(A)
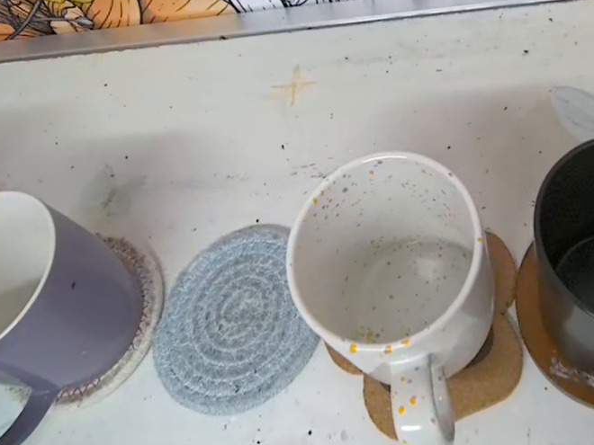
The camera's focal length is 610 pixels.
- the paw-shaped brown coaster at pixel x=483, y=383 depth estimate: 323 millimetres.
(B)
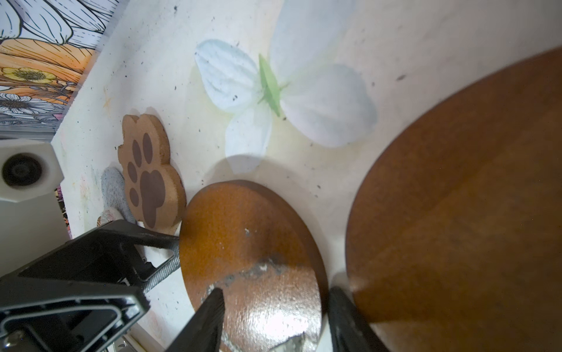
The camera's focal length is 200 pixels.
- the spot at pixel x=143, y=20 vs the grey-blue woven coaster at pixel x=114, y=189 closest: The spot at pixel x=143, y=20.
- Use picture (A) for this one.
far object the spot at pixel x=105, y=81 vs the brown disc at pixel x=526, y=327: The spot at pixel x=105, y=81.
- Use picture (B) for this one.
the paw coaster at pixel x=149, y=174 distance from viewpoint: 185 millimetres.
